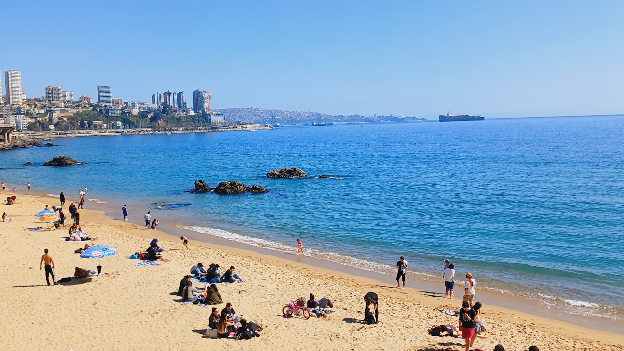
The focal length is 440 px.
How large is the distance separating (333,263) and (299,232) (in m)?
6.55

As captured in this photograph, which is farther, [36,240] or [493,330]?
[36,240]

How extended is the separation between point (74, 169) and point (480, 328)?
227 feet

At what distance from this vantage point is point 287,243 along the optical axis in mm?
25403

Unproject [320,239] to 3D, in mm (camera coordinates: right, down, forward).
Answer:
(459, 3760, 26042)

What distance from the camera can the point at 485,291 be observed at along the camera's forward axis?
17.8m

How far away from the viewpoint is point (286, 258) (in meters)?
22.3

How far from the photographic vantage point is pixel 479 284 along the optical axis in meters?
18.6

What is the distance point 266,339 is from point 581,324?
10.5 m

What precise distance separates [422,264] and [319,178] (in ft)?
108

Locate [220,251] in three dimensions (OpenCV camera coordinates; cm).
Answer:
(-476, 396, 2302)

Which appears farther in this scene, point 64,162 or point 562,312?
point 64,162

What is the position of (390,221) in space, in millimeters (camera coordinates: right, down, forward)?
(5283, 3097, 30016)

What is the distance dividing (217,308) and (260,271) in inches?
201

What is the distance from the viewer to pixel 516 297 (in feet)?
56.1

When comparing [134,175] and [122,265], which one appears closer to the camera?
[122,265]

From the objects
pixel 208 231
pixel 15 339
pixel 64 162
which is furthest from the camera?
pixel 64 162

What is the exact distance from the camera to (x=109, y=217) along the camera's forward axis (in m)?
32.1

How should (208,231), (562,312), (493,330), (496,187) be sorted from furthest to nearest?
(496,187), (208,231), (562,312), (493,330)

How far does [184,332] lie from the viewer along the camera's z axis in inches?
470

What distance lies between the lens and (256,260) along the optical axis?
21295 mm

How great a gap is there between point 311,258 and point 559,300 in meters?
10.8

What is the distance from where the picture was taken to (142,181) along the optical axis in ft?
178
